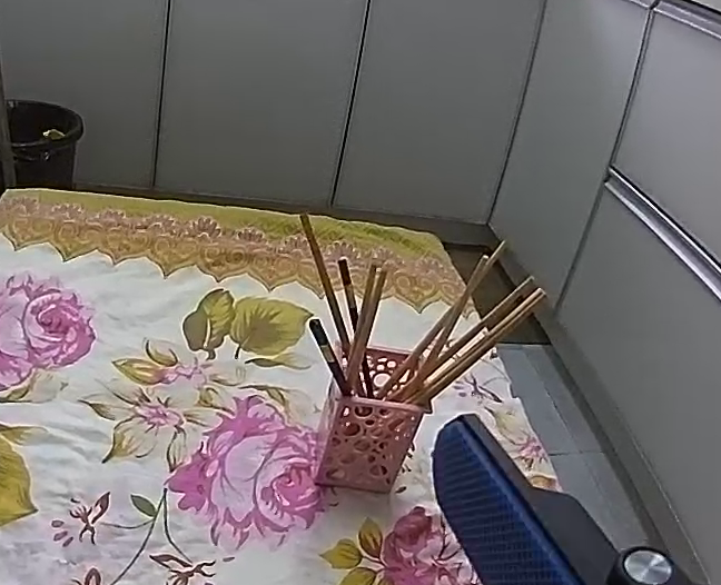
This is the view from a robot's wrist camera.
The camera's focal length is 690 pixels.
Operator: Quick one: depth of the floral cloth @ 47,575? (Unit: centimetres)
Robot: 41.6 cm
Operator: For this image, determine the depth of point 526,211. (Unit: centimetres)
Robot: 151.1 cm
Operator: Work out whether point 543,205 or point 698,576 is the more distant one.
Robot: Point 543,205
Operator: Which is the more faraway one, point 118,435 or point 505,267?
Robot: Point 505,267
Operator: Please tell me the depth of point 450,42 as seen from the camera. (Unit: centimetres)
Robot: 140.9 cm
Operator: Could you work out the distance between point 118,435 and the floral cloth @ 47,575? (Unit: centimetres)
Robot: 15.9 cm
